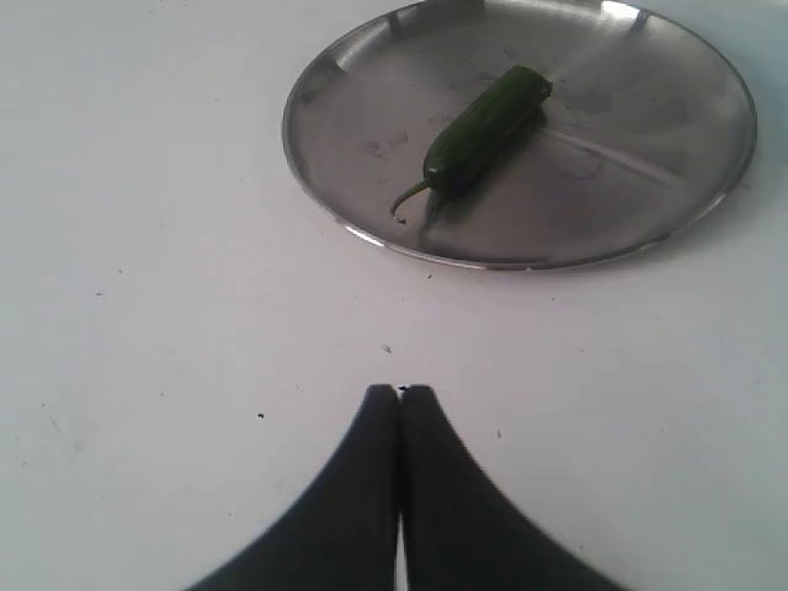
If the robot shifts sideways to the camera's right, does it go toward or away from the plate seen at (642, 142)? toward
Someone sees this photo directly on a screen. Which half, right or left, should they look at to find the part of the plate seen at (642, 142)? right
